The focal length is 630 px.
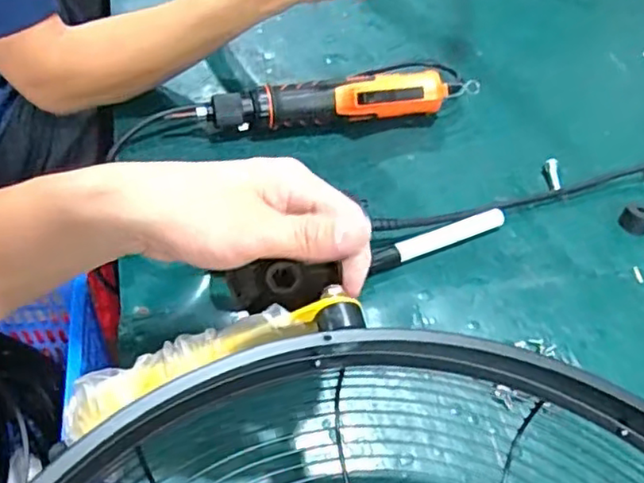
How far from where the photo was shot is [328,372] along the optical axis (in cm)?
34.4

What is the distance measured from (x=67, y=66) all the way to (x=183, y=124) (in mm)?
111

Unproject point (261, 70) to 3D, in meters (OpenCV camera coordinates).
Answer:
(-0.064, -0.180, 0.663)

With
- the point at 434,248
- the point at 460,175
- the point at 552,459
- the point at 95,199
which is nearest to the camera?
the point at 95,199

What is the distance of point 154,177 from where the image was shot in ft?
1.123

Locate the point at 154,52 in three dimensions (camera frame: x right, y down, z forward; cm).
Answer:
(-14.8, -16.8, 55.3)

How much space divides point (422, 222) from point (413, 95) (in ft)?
0.471

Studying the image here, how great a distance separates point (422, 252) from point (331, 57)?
0.923ft

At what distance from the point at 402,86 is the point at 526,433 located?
0.348 metres

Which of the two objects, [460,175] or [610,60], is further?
[610,60]

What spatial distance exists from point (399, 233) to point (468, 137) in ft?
0.529

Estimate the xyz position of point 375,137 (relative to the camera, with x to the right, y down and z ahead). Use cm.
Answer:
(5.1, -10.0, 61.2)

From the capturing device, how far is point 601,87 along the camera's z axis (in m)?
0.685

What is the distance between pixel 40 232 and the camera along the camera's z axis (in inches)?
13.09

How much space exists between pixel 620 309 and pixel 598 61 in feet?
1.090

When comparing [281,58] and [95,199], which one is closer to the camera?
[95,199]

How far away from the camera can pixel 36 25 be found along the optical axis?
0.532 m

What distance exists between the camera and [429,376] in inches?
14.07

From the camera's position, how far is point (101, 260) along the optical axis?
362 millimetres

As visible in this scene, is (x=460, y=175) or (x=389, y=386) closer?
(x=389, y=386)

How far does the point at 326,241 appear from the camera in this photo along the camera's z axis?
0.333 metres

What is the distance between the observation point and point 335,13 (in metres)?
0.729

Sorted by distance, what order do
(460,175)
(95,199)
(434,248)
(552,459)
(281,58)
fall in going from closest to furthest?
(95,199) → (552,459) → (434,248) → (460,175) → (281,58)
